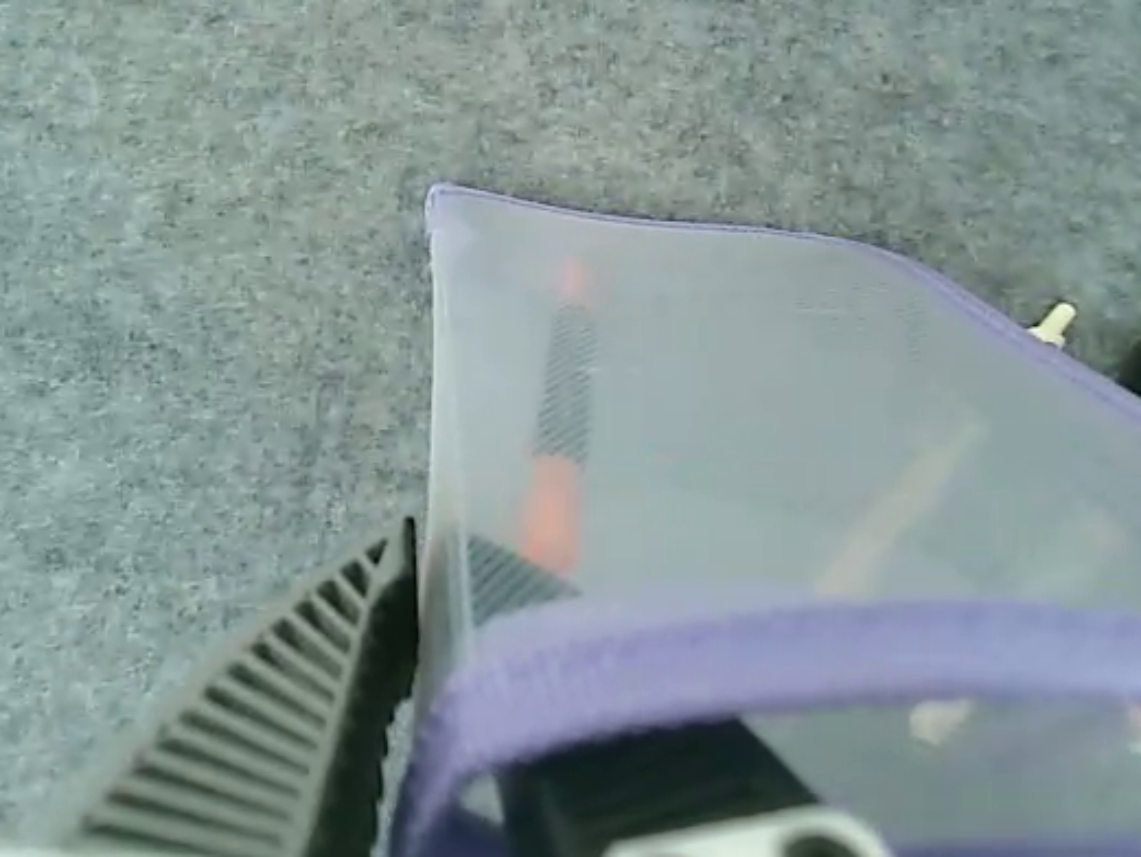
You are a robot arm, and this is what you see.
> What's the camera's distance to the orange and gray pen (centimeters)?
25.1 cm.
